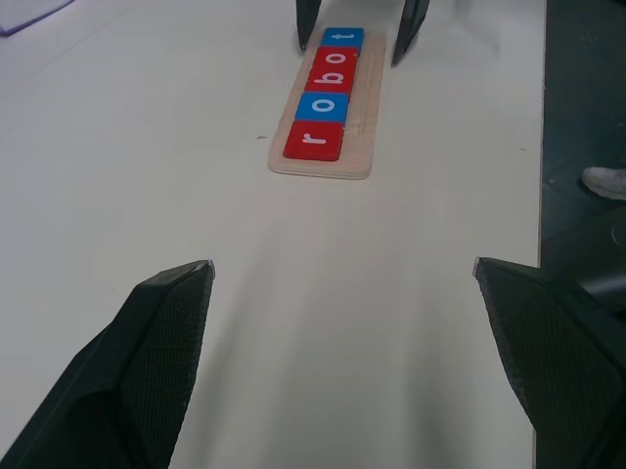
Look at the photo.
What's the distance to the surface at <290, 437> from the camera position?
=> about 147 millimeters
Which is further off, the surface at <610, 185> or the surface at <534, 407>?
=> the surface at <610, 185>
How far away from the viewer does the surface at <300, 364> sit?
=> about 163 millimeters
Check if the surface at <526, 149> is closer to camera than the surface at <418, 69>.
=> yes
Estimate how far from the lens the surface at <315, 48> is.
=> about 306 millimeters
